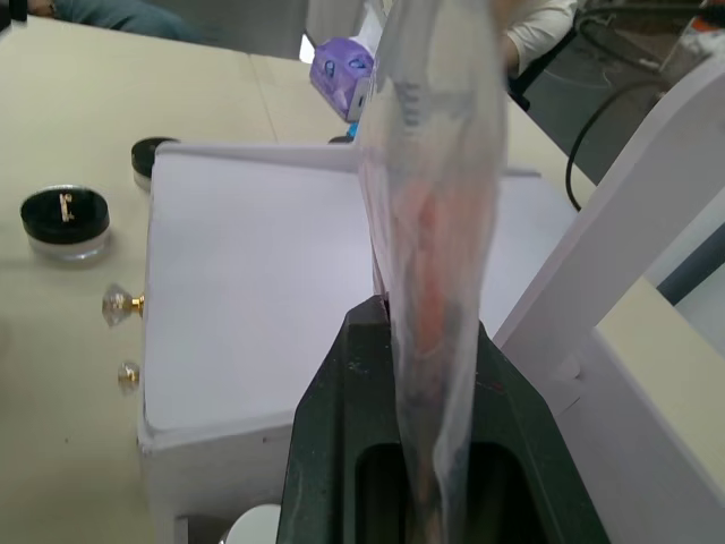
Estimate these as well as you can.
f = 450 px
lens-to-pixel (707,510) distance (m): 0.156
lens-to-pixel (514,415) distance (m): 0.063
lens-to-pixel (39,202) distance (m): 0.306
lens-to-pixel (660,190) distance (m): 0.102
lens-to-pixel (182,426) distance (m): 0.134
